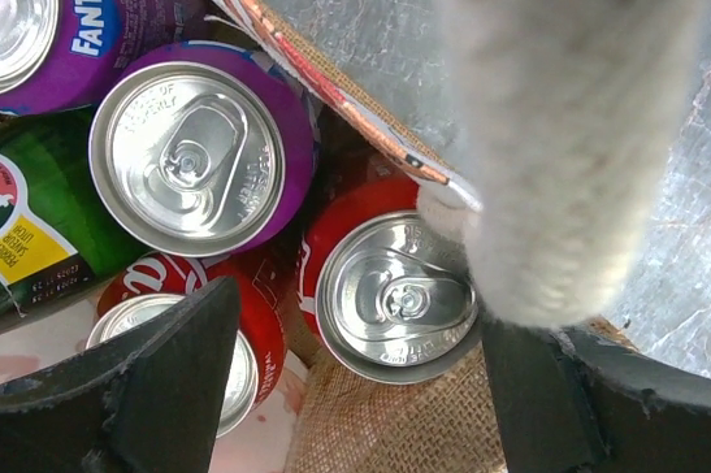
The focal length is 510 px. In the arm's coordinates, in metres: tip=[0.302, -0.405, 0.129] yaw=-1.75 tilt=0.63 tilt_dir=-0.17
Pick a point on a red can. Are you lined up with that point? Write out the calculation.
Red can: pixel (395, 294)
Where the gripper would land if lowered vertically: (356, 282)
Error right in the image ≈ 0.012 m
Error up in the image ≈ -0.003 m
Image right, in the arm's axes = (cos(yaw), sin(yaw)) = (cos(-1.75), sin(-1.75)) = (-0.178, -0.984)
Image up, in the arm's axes = (-sin(yaw), cos(yaw)) = (0.984, -0.178)
Move = error right × image right + error up × image up = 0.012 × (-0.178, -0.984) + (-0.003) × (0.984, -0.178) = (-0.005, -0.011) m
Goal = tip + move = (0.302, -0.405) + (-0.005, -0.011) = (0.297, -0.416) m
Distance to move = √((-0.005)² + (-0.011)²) = 0.012 m
Lined up (within 0.02 m)? 0.012 < 0.02, so yes
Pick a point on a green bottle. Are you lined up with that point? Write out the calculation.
Green bottle: pixel (5, 231)
Where the gripper would land if lowered vertically: (356, 282)
Error right in the image ≈ -0.098 m
Error up in the image ≈ 0.018 m
Image right, in the arm's axes = (cos(yaw), sin(yaw)) = (cos(-1.75), sin(-1.75)) = (-0.178, -0.984)
Image up, in the arm's axes = (-sin(yaw), cos(yaw)) = (0.984, -0.178)
Move = error right × image right + error up × image up = -0.098 × (-0.178, -0.984) + 0.018 × (0.984, -0.178) = (0.035, 0.093) m
Goal = tip + move = (0.302, -0.405) + (0.035, 0.093) = (0.337, -0.312) m
Distance to move = √(0.035² + 0.093²) = 0.099 m
Lined up (within 0.02 m)? 0.099 ≥ 0.02, so no
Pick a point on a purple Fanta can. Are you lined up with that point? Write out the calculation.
Purple Fanta can: pixel (194, 153)
Where the gripper would land if lowered vertically: (356, 282)
Error right in the image ≈ -0.044 m
Error up in the image ≈ 0.038 m
Image right, in the arm's axes = (cos(yaw), sin(yaw)) = (cos(-1.75), sin(-1.75)) = (-0.178, -0.984)
Image up, in the arm's axes = (-sin(yaw), cos(yaw)) = (0.984, -0.178)
Move = error right × image right + error up × image up = -0.044 × (-0.178, -0.984) + 0.038 × (0.984, -0.178) = (0.045, 0.037) m
Goal = tip + move = (0.302, -0.405) + (0.045, 0.037) = (0.347, -0.368) m
Distance to move = √(0.045² + 0.037²) = 0.058 m
Lined up (within 0.02 m)? 0.058 ≥ 0.02, so no
